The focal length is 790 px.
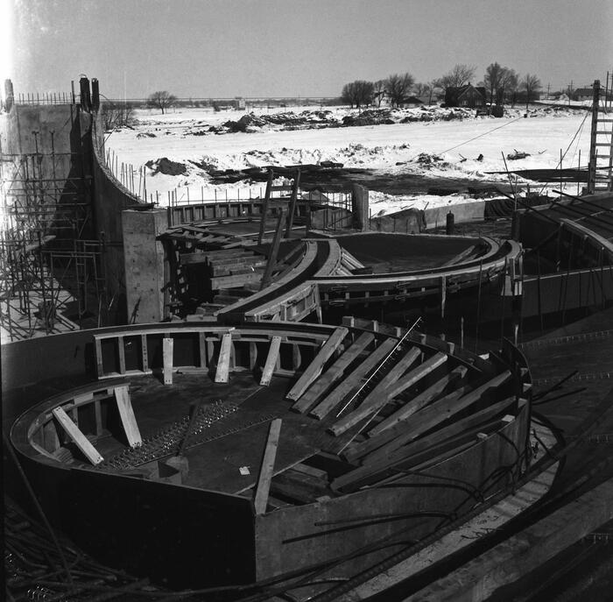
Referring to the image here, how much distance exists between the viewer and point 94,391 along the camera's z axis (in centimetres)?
1556

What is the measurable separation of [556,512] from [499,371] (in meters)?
7.89

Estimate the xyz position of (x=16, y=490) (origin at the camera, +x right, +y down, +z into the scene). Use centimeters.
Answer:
(-468, 305, 1270)

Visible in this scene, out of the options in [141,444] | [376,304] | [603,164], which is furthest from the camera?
[603,164]

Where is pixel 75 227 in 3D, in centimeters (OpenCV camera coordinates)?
(-1156, -368, 3947)

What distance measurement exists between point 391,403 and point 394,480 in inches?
195

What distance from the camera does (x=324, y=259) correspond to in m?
25.5

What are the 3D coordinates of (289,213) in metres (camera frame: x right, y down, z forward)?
(-0.64, -3.27, 29.41)

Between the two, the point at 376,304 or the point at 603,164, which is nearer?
the point at 376,304

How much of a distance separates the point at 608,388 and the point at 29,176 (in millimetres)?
31150

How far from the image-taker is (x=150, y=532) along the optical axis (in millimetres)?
10438

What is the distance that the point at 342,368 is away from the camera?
50.9 feet

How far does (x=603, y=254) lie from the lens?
27.6 m

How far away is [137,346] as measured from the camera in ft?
56.7

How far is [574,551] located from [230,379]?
10.5m

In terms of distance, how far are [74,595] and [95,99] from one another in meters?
34.9

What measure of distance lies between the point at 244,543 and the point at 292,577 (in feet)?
2.50

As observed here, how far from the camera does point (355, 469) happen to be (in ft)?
39.9

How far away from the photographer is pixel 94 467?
13.8 metres

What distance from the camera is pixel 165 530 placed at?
33.9 ft

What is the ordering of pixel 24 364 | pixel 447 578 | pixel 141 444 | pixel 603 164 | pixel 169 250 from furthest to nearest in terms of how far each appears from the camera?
pixel 603 164 > pixel 169 250 > pixel 24 364 > pixel 141 444 > pixel 447 578

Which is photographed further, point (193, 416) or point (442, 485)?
point (193, 416)
